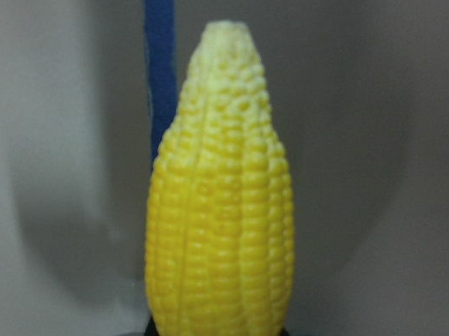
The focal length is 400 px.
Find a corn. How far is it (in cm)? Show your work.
Location: (221, 223)
Endpoints: (148, 198), (292, 198)
Size in pixels = 292 - 148 = 144 px
True size ≈ 4.1 cm
Depth = focal length * true size / size in pixels = 400 * 4.1 / 144 = 11.4 cm
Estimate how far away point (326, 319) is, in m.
0.177
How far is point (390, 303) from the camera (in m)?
0.175
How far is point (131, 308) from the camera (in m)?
0.172
